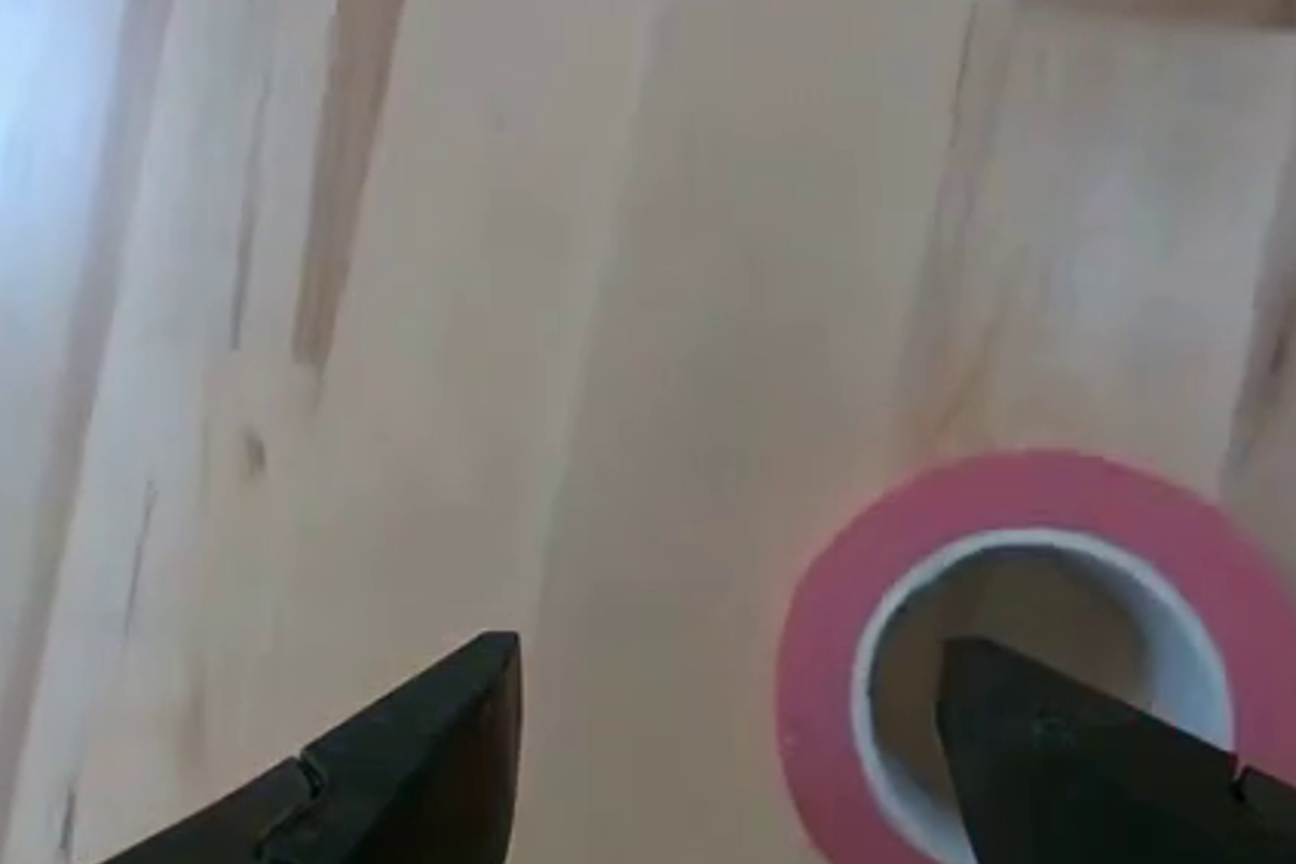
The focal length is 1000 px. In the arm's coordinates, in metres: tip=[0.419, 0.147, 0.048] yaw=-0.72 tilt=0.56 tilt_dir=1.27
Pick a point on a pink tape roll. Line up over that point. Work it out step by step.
Pink tape roll: pixel (831, 678)
Going straight down, the gripper lands at: (757, 696)
Gap right in the picture ≈ 0.009 m
Gap up in the picture ≈ 0.002 m
Picture right, in the arm's axes = (cos(yaw), sin(yaw)) = (cos(-0.72), sin(-0.72)) = (0.752, -0.659)
Picture up, in the arm's axes = (-sin(yaw), cos(yaw)) = (0.659, 0.752)
Move = gap right * picture right + gap up * picture up = 0.009 * (0.752, -0.659) + 0.002 * (0.659, 0.752) = (0.008, -0.004) m
New position = tip + move = (0.419, 0.147) + (0.008, -0.004) = (0.427, 0.143) m
Length of the move = sqrt(0.008^2 + (-0.004)^2) = 0.009 m
Lined up before the move (within 0.02 m)? 0.009 < 0.02, so yes
